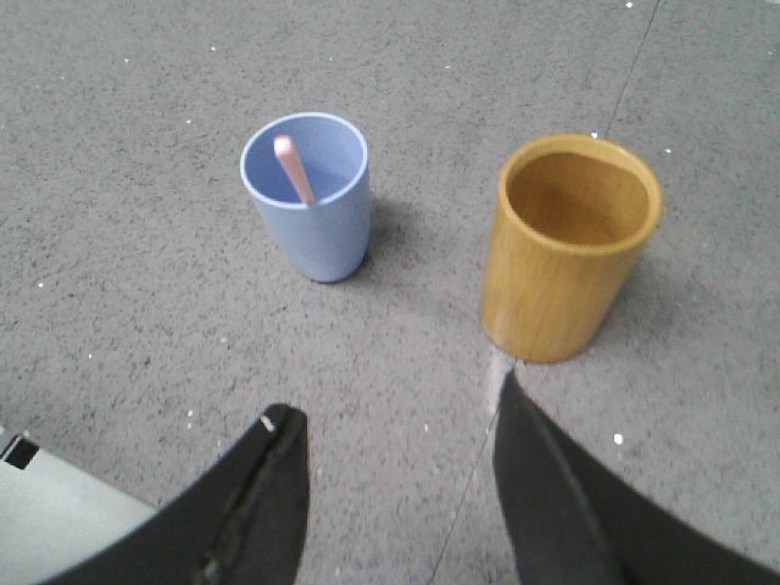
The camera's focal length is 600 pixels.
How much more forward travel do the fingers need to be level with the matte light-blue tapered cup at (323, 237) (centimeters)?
26 centimeters.
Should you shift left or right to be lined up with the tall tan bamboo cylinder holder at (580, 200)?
Right.
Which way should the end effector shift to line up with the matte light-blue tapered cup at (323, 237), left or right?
Left.
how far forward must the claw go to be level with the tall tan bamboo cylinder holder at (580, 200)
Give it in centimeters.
26 centimeters.
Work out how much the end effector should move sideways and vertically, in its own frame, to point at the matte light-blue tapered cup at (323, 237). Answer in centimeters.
4 centimeters to the left, 4 centimeters down.
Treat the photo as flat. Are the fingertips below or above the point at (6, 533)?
Above.
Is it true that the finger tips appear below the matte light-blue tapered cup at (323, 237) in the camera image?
Yes.
